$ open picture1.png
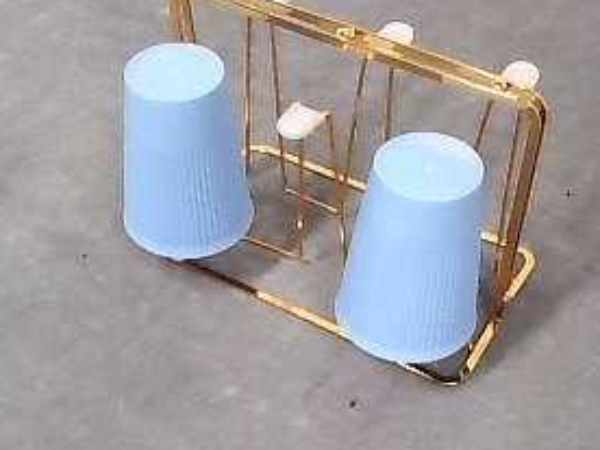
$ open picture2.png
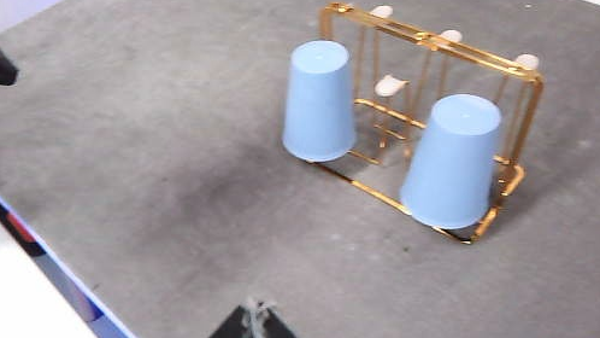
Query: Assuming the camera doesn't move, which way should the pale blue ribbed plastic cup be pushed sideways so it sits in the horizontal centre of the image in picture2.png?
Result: Left
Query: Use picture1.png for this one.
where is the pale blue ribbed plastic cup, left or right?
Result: Left
